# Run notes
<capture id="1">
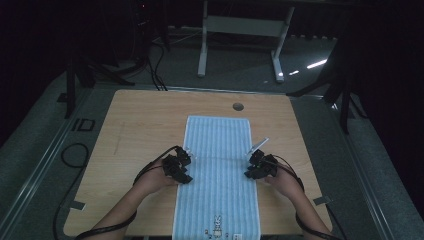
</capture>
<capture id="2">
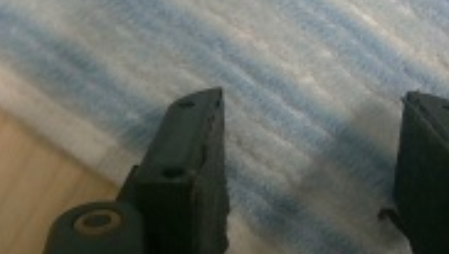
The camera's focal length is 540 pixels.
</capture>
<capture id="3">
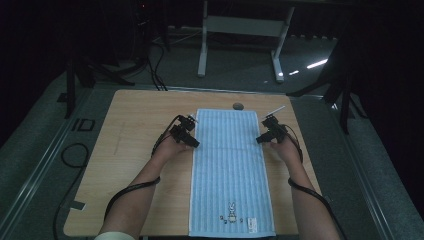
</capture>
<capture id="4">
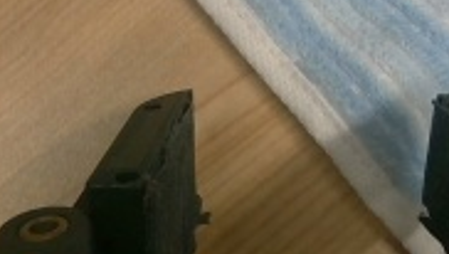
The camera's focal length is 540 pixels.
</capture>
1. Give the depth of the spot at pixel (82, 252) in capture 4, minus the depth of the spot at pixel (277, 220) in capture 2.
-6.1 cm
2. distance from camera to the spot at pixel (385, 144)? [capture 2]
12.8 cm
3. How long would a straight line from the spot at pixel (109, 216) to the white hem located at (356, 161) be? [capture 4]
6.2 cm
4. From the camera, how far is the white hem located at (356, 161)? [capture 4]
11.7 cm
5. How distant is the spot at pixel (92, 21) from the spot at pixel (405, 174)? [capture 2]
8.0 cm
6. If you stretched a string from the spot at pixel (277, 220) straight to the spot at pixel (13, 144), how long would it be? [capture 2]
6.5 cm
